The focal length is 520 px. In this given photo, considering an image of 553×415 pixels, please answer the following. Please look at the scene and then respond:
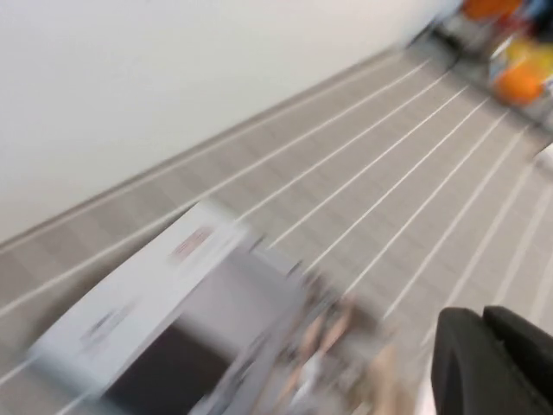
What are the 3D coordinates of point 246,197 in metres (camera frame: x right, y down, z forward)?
(-0.029, -0.019, 0.564)

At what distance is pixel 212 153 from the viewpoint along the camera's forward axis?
595 mm

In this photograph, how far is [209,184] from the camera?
21.90 inches

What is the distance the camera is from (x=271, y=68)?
23.63 inches

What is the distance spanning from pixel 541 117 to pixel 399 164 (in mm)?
413

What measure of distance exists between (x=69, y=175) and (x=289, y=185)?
0.807 ft

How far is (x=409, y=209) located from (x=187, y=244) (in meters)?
0.304

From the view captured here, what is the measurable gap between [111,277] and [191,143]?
20.1cm

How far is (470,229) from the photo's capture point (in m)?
0.666

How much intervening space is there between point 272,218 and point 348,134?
0.238m

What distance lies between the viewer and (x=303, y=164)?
2.110 ft

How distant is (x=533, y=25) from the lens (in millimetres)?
1060

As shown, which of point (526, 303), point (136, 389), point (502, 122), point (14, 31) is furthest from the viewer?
point (502, 122)

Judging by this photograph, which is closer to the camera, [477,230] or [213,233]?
[213,233]

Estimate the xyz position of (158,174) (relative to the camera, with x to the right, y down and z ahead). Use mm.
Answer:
(-118, -42, 537)

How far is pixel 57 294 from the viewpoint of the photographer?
403 mm

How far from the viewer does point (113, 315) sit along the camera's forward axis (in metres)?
0.398

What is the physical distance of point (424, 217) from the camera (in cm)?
65.1

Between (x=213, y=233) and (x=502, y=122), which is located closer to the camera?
(x=213, y=233)

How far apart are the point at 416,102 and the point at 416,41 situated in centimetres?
21.4

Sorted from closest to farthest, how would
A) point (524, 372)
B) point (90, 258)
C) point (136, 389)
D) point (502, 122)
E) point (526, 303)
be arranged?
1. point (524, 372)
2. point (136, 389)
3. point (90, 258)
4. point (526, 303)
5. point (502, 122)

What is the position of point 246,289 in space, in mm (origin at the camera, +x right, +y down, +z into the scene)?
(-24, 67, 468)
